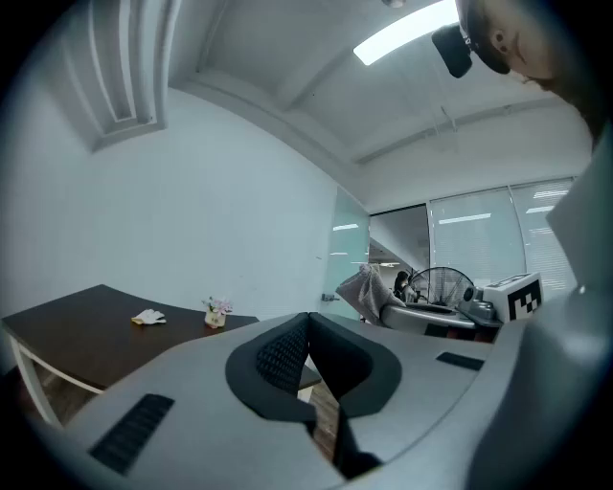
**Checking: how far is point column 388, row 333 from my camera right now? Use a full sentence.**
Relative to the camera, point column 388, row 333 sits at a depth of 0.2 feet.

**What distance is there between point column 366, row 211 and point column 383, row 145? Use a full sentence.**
From point column 366, row 211 to point column 383, row 145 it is 4.5 feet.

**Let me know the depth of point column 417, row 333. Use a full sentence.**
Looking through the camera, point column 417, row 333 is about 0.4 feet away.

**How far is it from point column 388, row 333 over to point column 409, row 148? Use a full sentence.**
From point column 388, row 333 to point column 409, row 148 it is 10.4 feet.

